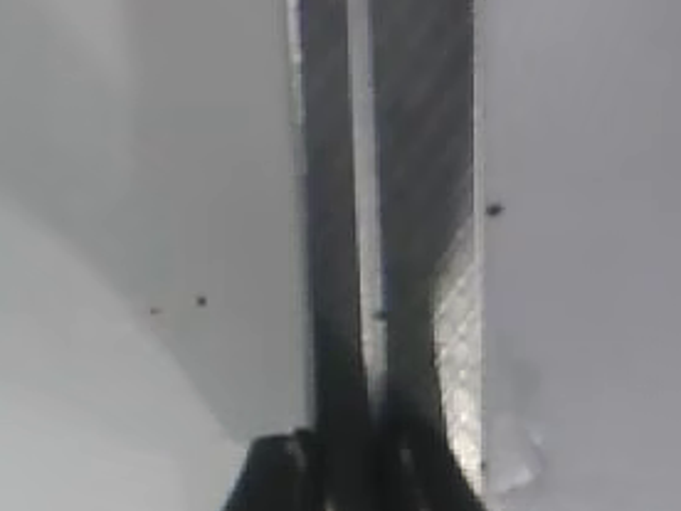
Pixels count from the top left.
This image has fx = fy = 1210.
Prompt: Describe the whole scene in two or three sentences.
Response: A long metallic strip with dark grey bands and lighter edges runs up the picture between pale, smooth surfaces. Black gripper-like parts reach in from the bottom edge, and a few small dark specks are scattered about. The image is blurry, with soft shadows on the left.

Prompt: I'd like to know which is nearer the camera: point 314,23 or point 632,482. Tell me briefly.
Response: Depth-wise, of point 314,23 and point 632,482, the nearer is point 314,23.

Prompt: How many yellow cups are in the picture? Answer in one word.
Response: Zero

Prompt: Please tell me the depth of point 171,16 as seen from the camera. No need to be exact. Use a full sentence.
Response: The estimated depth of point 171,16 from the camera is 114 mm.

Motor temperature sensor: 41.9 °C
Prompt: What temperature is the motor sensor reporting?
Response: The motor temperature sensor reads 41.9 °C.

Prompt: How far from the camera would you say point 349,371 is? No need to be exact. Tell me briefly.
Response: By my estimate, point 349,371 is 125 mm from the camera.

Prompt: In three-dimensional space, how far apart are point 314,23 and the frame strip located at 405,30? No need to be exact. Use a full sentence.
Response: Taking depth into account, point 314,23 and the frame strip located at 405,30 are 9 mm apart.

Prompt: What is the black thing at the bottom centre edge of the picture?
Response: Probably the gripper's fingers

